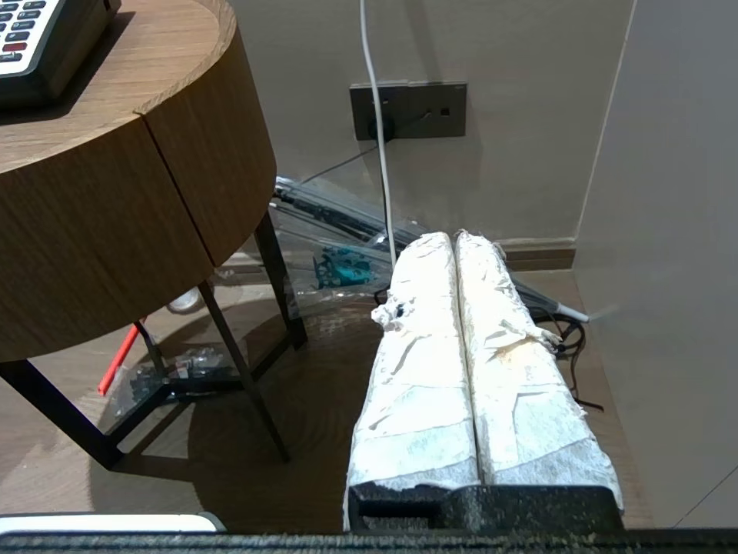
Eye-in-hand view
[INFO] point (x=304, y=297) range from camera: 84.3cm
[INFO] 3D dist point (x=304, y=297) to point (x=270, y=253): 11.9cm
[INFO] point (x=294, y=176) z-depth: 87.4cm
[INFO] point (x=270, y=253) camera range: 75.5cm
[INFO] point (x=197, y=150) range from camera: 39.3cm
